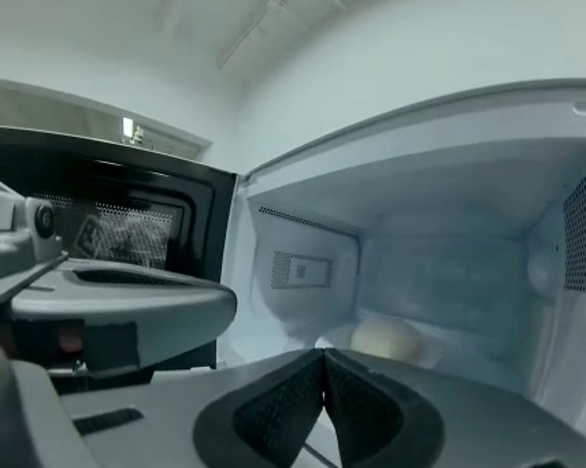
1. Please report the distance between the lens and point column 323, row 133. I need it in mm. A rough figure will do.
146
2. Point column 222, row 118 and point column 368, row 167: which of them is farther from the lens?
point column 222, row 118
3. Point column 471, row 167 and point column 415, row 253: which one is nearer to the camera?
point column 471, row 167
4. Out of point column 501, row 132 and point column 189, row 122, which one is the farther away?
point column 189, row 122
